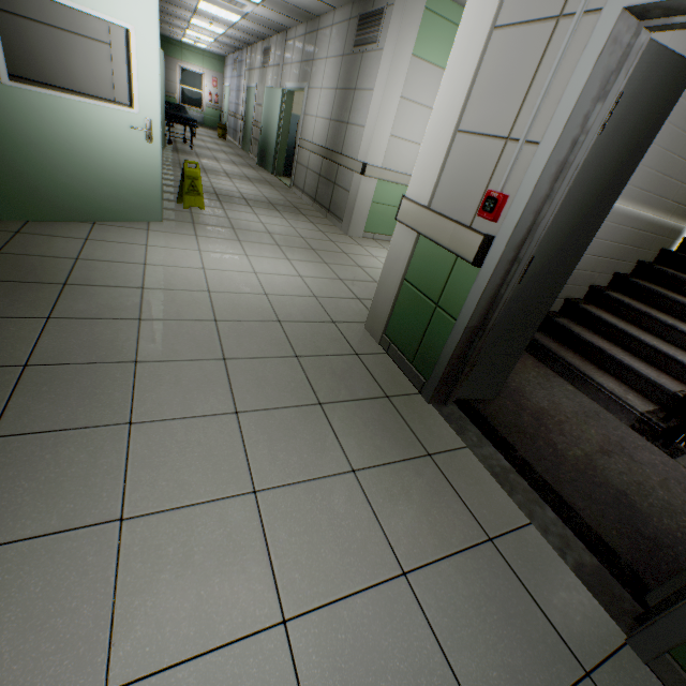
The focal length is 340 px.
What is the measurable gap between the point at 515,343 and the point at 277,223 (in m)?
4.30

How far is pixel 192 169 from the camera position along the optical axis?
482 cm

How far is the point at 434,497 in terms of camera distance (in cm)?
174

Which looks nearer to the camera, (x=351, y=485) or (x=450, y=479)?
(x=351, y=485)

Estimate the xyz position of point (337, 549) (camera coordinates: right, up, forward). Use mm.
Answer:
(-24, -842, 1400)

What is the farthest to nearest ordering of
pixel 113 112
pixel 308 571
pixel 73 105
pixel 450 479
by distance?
pixel 113 112, pixel 73 105, pixel 450 479, pixel 308 571

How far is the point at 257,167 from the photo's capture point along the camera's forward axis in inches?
410

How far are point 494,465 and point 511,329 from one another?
0.87 metres

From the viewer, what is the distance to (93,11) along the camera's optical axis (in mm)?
2855

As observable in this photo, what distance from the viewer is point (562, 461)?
222cm

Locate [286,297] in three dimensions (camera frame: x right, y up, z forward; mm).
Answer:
(-538, 436, 3279)

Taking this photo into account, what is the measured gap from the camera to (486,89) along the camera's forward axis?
1.95 m

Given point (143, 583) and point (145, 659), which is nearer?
point (145, 659)

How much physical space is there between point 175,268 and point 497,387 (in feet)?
9.81

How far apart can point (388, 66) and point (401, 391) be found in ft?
15.8

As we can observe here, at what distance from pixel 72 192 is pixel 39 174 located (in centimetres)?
27

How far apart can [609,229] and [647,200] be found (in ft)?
1.52

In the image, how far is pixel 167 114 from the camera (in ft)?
29.9

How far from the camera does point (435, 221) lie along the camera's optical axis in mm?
2258

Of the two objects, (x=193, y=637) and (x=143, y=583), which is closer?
(x=193, y=637)

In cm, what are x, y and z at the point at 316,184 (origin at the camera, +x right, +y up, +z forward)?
(-55, 329, 714)

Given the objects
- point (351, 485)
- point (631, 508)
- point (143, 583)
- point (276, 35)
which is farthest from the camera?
point (276, 35)

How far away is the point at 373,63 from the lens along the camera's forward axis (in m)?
5.16
